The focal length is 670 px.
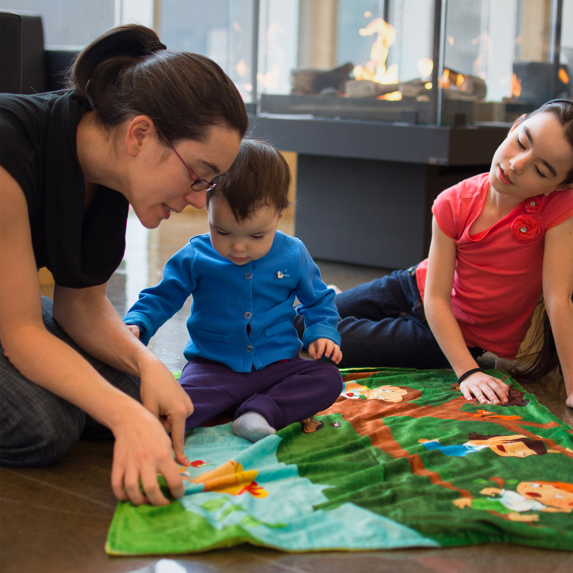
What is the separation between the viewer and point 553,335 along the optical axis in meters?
1.57

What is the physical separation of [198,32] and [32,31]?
1859 millimetres

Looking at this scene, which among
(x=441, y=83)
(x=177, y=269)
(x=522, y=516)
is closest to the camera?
(x=522, y=516)

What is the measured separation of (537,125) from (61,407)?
112 centimetres

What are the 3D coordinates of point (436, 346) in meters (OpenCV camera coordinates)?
(0.38, 0.15, 1.68)

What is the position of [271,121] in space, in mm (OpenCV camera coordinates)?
(-68, -733, 2965)

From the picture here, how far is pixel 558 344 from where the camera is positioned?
1.51m

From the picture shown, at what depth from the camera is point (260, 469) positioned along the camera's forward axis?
104cm

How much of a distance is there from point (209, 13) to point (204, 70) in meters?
3.34

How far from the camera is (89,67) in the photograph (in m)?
1.06

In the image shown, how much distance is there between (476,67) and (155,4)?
8.45 ft

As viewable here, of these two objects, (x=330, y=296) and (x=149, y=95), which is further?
(x=330, y=296)

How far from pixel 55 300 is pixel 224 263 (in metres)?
0.32

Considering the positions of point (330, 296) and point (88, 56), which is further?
point (330, 296)

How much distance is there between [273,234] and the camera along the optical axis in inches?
50.0

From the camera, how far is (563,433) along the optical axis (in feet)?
4.16

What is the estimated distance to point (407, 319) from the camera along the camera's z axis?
1779 mm

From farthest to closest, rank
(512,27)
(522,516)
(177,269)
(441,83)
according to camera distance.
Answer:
1. (512,27)
2. (441,83)
3. (177,269)
4. (522,516)

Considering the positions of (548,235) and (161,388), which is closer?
(161,388)

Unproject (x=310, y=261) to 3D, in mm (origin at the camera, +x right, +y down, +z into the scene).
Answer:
(51, -52, 1385)

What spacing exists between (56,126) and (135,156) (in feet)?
0.44

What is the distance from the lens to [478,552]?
2.93 feet

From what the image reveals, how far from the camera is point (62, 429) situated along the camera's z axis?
1.04 metres
